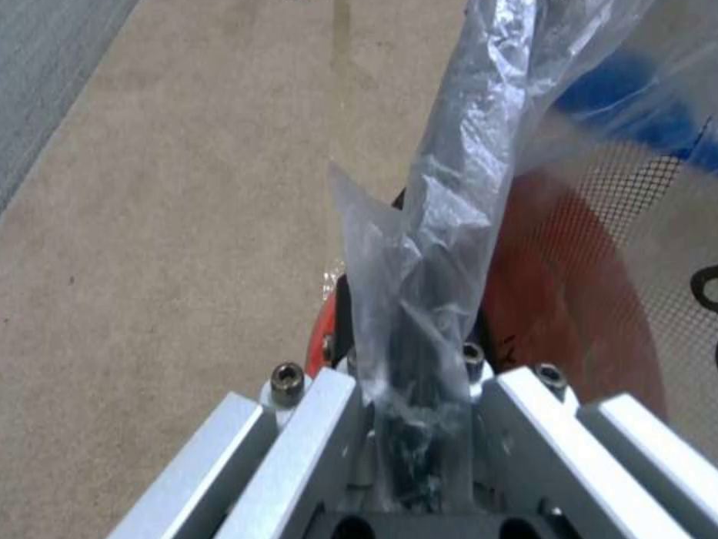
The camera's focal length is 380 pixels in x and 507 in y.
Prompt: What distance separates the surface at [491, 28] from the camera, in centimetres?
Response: 10.7 centimetres

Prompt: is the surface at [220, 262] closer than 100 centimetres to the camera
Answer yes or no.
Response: yes

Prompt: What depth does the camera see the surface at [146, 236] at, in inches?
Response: 22.1 inches

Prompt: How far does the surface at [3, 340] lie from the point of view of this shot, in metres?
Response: 0.474 metres

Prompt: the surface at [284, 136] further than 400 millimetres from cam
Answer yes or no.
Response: yes

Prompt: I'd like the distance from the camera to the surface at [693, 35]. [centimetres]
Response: 13.7 centimetres

